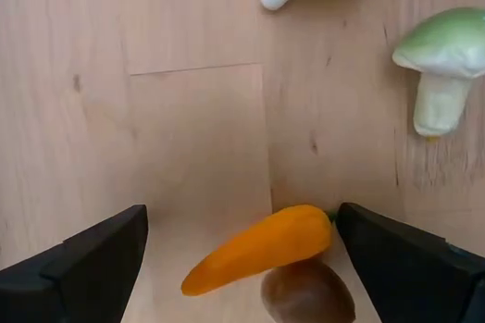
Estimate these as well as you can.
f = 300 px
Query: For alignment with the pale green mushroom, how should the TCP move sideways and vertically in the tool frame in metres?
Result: 0.051 metres right and 0.054 metres up.
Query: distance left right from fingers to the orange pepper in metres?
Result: 0.002 metres right.
